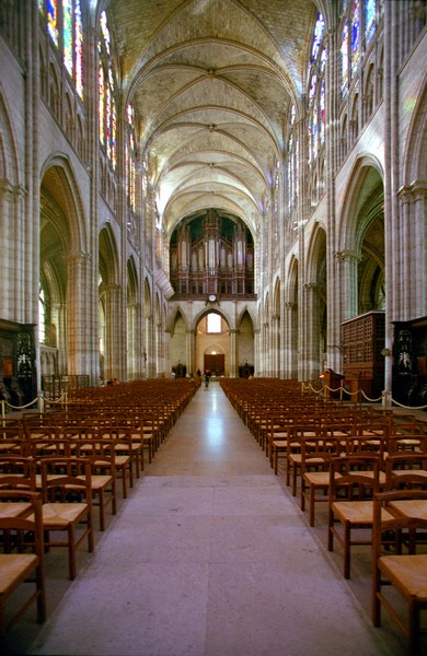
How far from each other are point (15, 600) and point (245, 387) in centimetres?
1676

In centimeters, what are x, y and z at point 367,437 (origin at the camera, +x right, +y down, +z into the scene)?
(166, 119, 480)

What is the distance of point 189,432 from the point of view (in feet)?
35.3

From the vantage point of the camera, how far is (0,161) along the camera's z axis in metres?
11.9

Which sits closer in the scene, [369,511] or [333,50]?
[369,511]

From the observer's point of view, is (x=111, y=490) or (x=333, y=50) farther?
(x=333, y=50)

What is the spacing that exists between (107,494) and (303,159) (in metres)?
23.9

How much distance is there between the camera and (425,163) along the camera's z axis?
469 inches

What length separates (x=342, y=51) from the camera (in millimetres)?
18781

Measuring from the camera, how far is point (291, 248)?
95.5 ft

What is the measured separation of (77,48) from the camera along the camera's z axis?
719 inches

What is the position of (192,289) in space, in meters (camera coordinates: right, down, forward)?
(-2.46, -4.48, 51.19)

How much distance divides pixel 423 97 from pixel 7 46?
35.8 ft

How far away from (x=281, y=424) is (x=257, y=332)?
41380 millimetres

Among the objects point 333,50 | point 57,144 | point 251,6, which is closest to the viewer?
point 57,144

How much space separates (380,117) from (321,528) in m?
13.8

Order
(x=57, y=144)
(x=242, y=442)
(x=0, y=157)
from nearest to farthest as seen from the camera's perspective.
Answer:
(x=242, y=442), (x=0, y=157), (x=57, y=144)

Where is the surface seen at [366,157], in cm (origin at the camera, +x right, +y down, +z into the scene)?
(540, -602, 1570)

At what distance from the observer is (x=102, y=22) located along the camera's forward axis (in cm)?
2186

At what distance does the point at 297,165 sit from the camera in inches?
1072

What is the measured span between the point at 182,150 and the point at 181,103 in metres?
6.26

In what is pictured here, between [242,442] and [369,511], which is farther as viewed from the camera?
[242,442]

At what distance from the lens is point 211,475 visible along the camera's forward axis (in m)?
6.29
